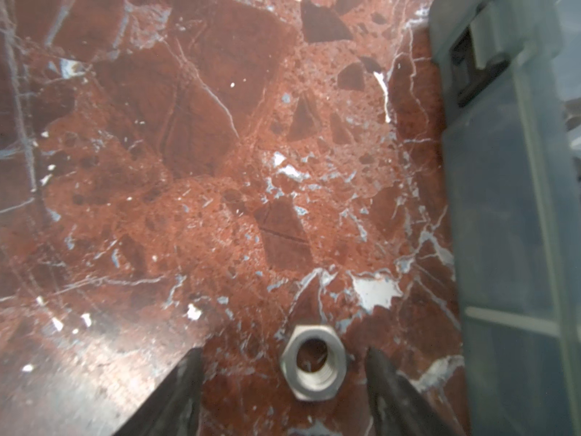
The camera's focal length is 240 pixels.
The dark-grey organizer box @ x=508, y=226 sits 85 millimetres from the camera.
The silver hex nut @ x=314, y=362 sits 101 millimetres from the camera.
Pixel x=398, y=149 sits 124 millimetres from the camera.
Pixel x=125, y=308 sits 98 millimetres from the camera.
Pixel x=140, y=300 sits 99 millimetres from the camera.
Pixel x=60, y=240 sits 100 millimetres from the camera.
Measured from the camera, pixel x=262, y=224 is 110 millimetres away.
